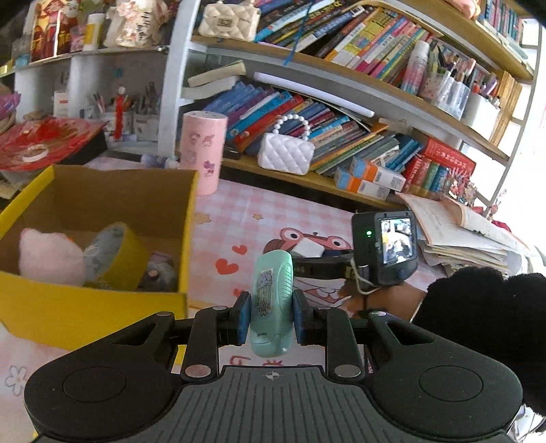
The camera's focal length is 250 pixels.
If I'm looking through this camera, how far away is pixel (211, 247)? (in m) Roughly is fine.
0.39 meters

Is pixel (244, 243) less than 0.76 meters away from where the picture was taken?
Yes

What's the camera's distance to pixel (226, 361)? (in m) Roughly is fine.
0.25 meters

